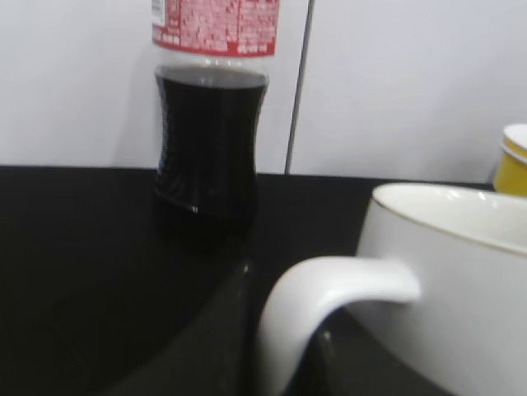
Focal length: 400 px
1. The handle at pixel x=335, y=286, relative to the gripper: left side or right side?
Right
